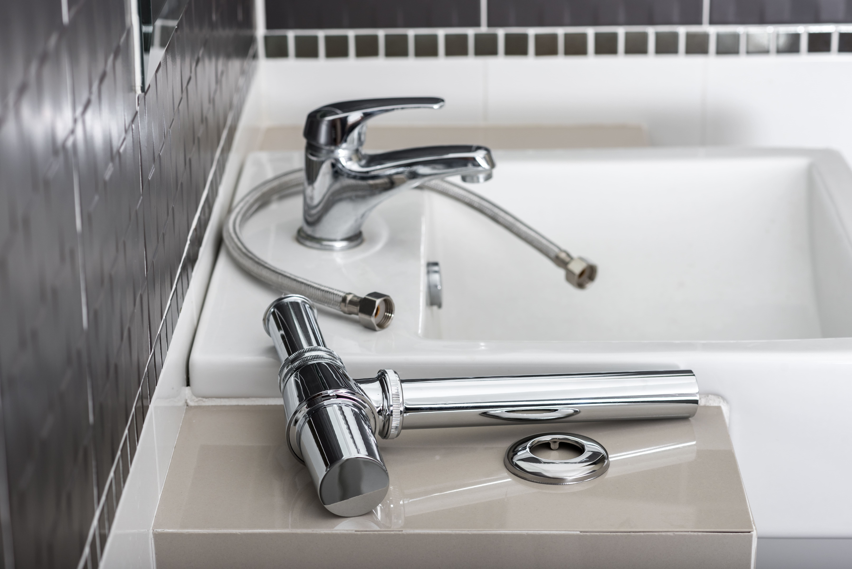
How wide does the hose connector nut located at (x=369, y=309) measure?
(A) 2.4 cm (B) 5.1 cm
A
Which of these two is the bigger thing: the chrome drain pipe, the chrome escutcheon ring?
(A) the chrome drain pipe (B) the chrome escutcheon ring
A
I want to know how far the white ceramic sink basin located at (x=645, y=252) is from the camera.
(A) 127.4 cm (B) 43.2 cm (C) 74.2 cm
A
